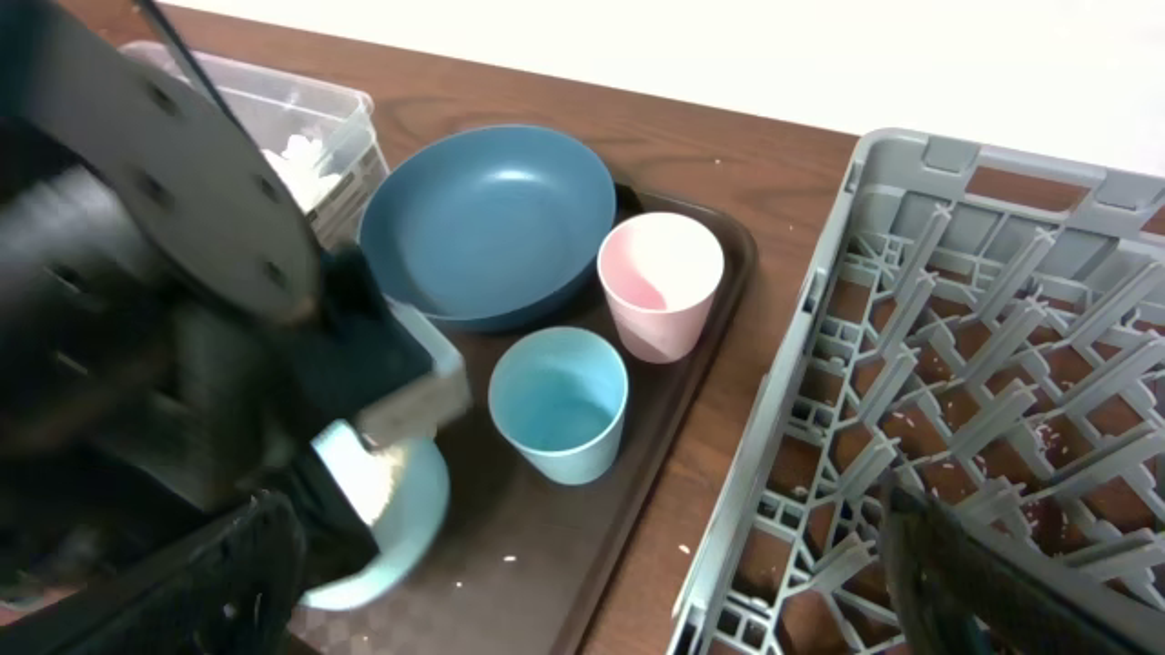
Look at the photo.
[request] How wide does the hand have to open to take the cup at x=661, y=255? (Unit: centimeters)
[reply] About 7.3 cm.
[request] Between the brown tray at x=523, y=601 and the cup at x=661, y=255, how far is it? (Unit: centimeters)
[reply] About 22.7 cm.
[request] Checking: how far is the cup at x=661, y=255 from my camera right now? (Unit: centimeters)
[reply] About 38.6 cm.
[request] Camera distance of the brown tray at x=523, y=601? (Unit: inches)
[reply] About 13.4 in.
